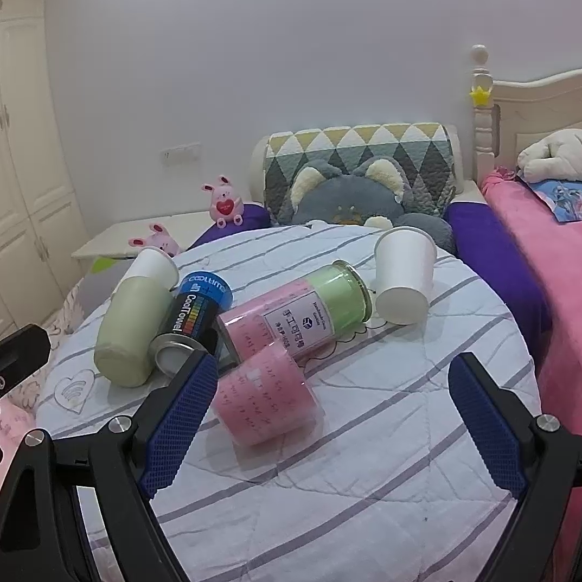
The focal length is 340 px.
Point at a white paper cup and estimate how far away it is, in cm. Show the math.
Position in the image: (404, 249)
Opposite edges: (376, 275), (432, 275)
Apparent size = 432 - 376 = 56 px
Physical size ~ 5.6 cm
Depth = focal length * physical size / apparent size = 340 * 5.6 / 56 = 34.0 cm
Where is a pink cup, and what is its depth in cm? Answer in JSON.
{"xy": [262, 398], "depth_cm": 20.6}
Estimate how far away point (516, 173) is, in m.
1.071
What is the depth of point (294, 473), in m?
0.197
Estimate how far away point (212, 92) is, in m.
1.180
